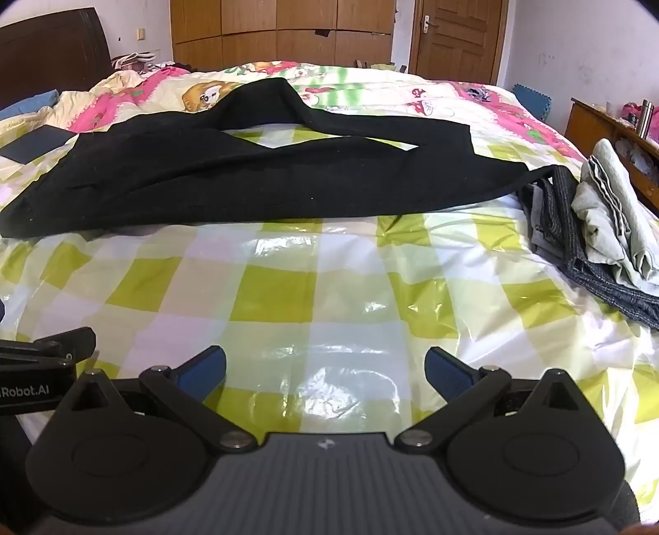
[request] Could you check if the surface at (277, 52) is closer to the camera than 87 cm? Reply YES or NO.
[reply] NO
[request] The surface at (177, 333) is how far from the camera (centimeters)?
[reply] Depth: 17.9 cm.
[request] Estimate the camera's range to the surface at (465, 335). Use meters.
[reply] The depth is 0.185 m.
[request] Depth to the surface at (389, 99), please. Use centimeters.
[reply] I'd say 64.2 cm.
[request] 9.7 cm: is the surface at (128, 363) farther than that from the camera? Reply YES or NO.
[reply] YES
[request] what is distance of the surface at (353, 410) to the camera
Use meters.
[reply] The camera is 0.142 m from the surface at (353, 410).
